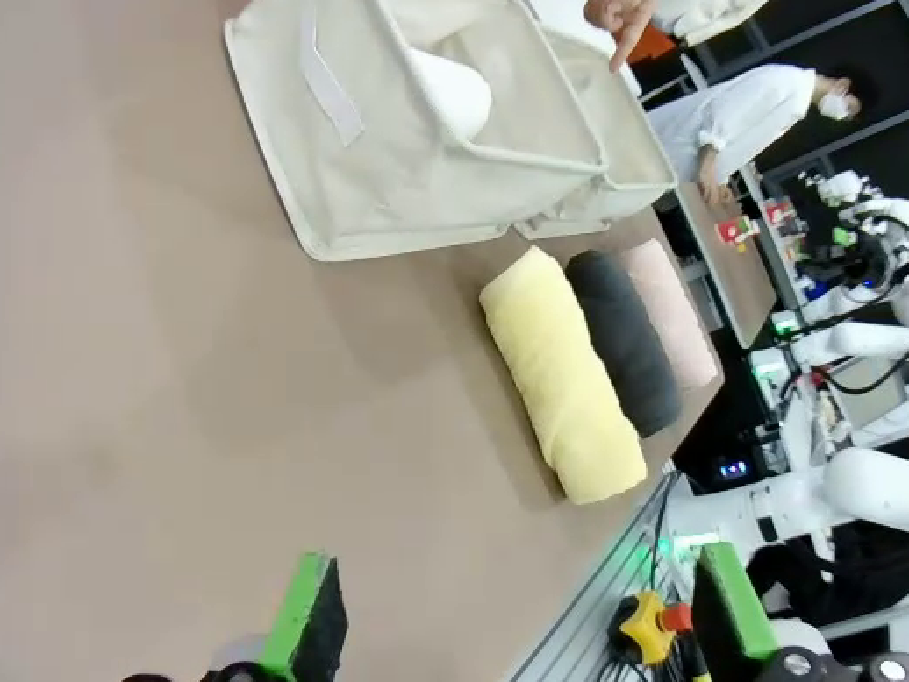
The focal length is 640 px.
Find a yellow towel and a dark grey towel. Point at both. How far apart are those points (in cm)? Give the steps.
Yellow towel: pixel (536, 321), depth ≈ 52.9 cm
Dark grey towel: pixel (625, 339), depth ≈ 66.2 cm
Gap across the image ≈ 10.0 cm
Depth gap = 66.2 − 52.9 = 13.3 cm
Total distance = √(gap across the image² + depth gap²) = √(10.0² + 13.3²) = 16.6 cm
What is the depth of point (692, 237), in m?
1.95
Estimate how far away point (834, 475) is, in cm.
90.6
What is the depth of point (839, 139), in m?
3.47
